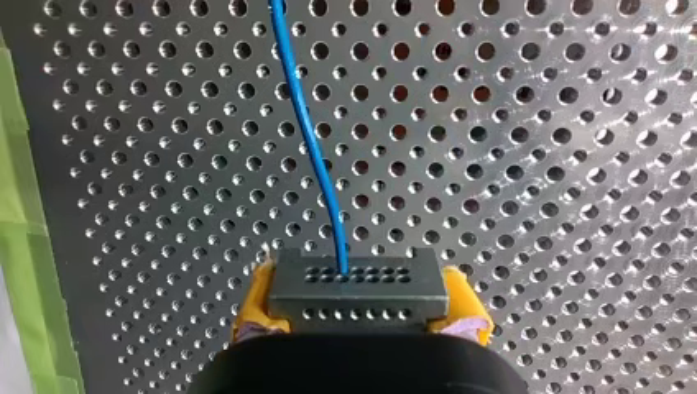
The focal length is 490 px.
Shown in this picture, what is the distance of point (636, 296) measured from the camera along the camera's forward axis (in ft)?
0.913

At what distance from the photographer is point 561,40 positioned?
0.756 feet

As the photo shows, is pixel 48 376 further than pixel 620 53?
Yes

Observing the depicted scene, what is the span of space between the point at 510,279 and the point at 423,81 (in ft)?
0.408

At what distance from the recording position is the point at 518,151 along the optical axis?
0.254 metres

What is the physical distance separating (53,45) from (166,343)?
199 millimetres

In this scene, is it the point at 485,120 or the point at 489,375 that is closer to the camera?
the point at 489,375

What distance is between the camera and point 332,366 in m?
0.078

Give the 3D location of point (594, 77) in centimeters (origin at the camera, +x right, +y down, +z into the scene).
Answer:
(11.6, -6.4, 23.8)

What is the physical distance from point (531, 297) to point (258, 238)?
0.164 m

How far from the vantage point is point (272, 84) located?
25.8cm

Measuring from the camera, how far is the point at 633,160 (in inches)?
9.77

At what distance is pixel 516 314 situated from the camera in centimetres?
29.4

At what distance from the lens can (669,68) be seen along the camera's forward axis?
0.229 metres

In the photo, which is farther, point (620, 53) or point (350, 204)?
point (350, 204)

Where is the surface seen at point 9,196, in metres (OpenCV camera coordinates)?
(-0.214, -0.009, 0.311)

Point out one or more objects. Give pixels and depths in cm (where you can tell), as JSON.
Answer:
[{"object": "grey connector", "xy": [357, 291], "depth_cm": 11.3}, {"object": "blue cable", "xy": [308, 123]}]

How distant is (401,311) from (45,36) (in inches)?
10.16
